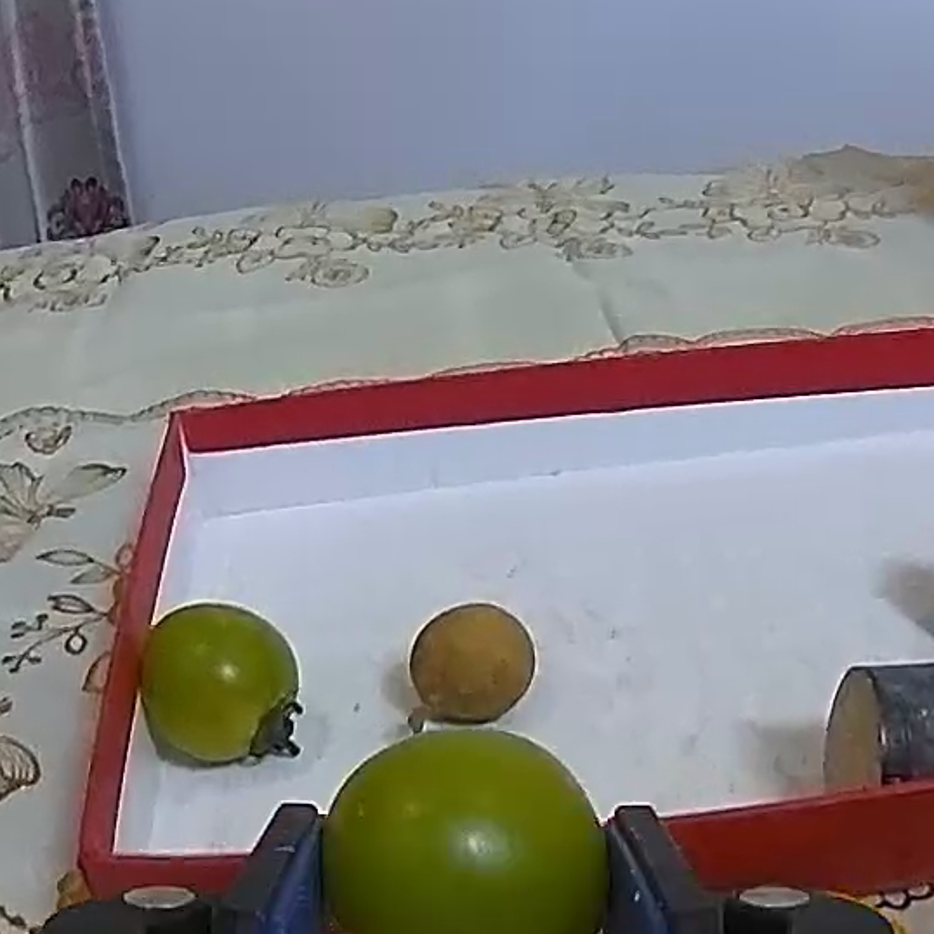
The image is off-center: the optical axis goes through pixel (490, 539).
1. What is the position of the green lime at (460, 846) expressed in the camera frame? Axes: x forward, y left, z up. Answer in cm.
(13.2, 0.1, -3.4)
